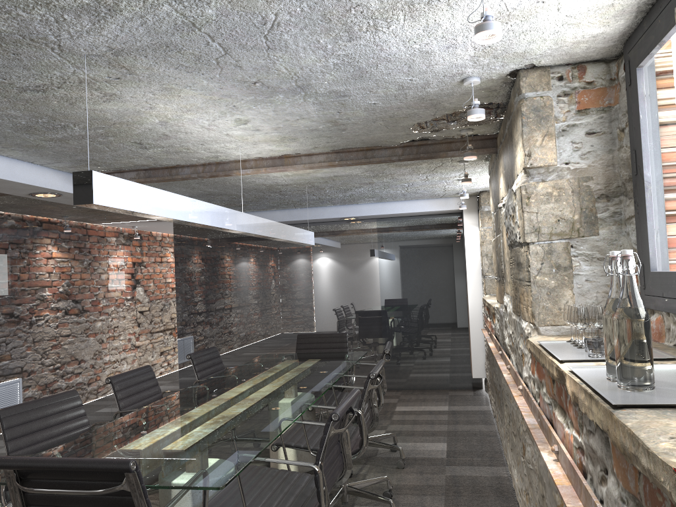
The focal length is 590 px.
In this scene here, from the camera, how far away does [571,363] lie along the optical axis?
164 centimetres

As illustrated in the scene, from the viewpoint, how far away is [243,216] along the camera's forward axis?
3350 millimetres

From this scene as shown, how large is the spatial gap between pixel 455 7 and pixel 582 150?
2.85ft

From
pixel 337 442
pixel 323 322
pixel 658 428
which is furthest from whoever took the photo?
pixel 323 322

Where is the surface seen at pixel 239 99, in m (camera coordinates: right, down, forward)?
(-0.43, -0.68, 2.59)

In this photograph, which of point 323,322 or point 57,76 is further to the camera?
point 323,322

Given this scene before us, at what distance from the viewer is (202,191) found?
5.10m

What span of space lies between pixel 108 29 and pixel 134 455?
1.51 metres

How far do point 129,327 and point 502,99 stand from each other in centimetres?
488

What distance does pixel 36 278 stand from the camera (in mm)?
4942

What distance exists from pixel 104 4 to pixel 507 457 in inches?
138

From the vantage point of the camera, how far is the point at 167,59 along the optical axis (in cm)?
209

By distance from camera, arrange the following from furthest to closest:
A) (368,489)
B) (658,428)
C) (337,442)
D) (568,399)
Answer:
(368,489), (337,442), (568,399), (658,428)

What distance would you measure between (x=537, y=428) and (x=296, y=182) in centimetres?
328

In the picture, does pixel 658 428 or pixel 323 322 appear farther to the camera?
pixel 323 322

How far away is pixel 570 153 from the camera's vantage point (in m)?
2.32

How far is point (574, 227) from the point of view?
232 cm

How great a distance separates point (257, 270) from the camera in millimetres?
7195

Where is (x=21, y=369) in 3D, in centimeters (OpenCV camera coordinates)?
(-255, 93, 471)

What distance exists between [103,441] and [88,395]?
11.3ft

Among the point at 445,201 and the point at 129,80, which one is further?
the point at 445,201

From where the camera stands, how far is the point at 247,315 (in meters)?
7.20

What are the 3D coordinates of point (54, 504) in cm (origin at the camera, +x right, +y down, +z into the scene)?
(-91, 80, 187)
